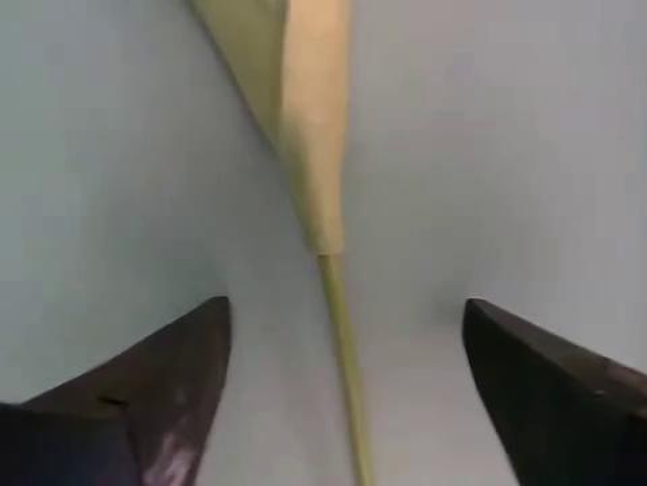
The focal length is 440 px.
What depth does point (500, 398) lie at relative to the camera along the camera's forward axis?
90 millimetres

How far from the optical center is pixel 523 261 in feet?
0.378

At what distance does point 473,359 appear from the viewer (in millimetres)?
100

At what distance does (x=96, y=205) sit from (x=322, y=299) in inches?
2.37

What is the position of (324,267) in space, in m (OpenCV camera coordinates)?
(0.000, 0.006, 0.110)

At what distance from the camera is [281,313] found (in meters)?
0.112

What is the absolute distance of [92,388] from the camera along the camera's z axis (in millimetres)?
61

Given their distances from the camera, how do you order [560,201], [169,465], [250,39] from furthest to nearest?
1. [560,201]
2. [250,39]
3. [169,465]

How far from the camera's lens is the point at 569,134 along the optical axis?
0.362 ft

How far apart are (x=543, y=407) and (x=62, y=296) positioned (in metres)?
0.109

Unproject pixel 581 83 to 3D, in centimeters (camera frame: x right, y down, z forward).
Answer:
(6.3, -3.9, 10.8)

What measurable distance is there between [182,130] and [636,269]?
123mm

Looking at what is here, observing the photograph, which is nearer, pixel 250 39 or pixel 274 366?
pixel 250 39

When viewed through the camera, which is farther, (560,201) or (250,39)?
(560,201)

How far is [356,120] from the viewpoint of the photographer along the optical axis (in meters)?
0.106

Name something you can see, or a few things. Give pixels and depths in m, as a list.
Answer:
- leaf (309, 122): 0.094 m
- thin stem (334, 311): 0.112 m

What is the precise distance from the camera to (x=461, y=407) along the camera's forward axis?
121mm

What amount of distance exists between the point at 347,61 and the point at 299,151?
24mm
